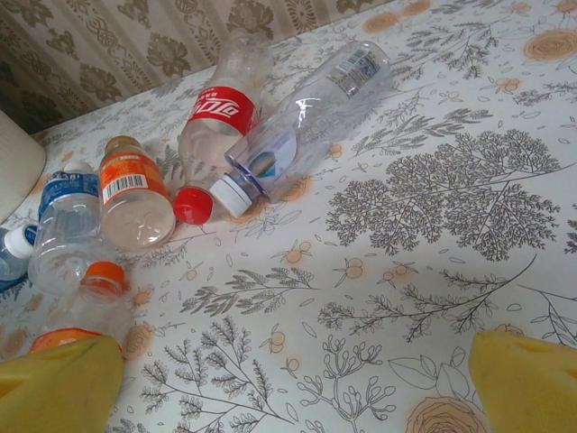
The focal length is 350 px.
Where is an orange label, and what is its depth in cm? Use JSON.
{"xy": [129, 170], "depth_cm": 30.6}
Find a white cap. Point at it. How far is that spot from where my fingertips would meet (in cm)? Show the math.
Where the fingertips would meet: pixel (295, 350), depth ≈ 9.3 cm
White cap: pixel (231, 196), depth ≈ 26.8 cm
Forward = object depth - fingertip depth = 26.8 - 9.3 = 17.5 cm
Right of the fingertips ≈ -4.7 cm
Down from the fingertips ≈ -5.1 cm
Straight-line distance = √(forward² + right² + down²) = √(17.5² + (-4.7)² + (-5.1)²) = 18.8 cm
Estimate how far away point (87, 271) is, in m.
0.291
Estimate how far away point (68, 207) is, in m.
0.315
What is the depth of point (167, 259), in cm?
30.8
